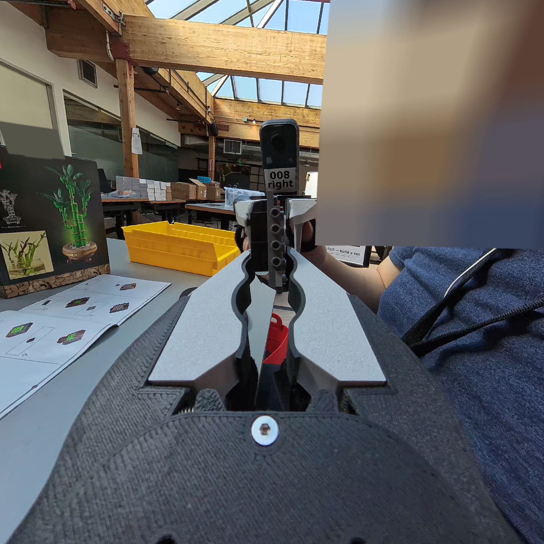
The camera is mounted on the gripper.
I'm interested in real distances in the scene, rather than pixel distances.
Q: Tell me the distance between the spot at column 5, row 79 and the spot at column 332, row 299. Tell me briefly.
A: It's about 588.1 cm.
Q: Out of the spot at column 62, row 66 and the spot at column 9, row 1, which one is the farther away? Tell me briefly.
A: Probably the spot at column 62, row 66.
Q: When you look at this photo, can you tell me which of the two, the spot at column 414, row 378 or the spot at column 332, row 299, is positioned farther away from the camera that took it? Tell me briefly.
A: Farther: the spot at column 332, row 299
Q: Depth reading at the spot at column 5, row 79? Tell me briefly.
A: Approximately 337.2 cm.
